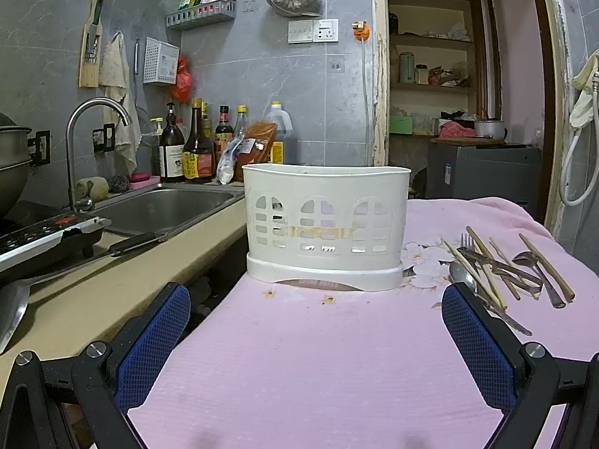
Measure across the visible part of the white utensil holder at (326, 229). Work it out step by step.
Actual span ≈ 17.6 cm
Opposite edges: (246, 225), (404, 230)
Apparent span = sqrt((404 - 246)^2 + (230 - 225)^2) = 158 px
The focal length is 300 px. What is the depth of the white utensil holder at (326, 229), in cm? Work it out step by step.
Depth = focal length * actual span / apparent span = 300 * 17.6 / 158 = 33.4 cm
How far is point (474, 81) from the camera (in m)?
1.90
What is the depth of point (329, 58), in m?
0.91
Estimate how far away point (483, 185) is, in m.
1.22
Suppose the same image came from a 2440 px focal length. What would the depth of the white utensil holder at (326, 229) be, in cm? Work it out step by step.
Depth = focal length * actual span / apparent span = 2440 * 17.6 / 158 = 271.8 cm
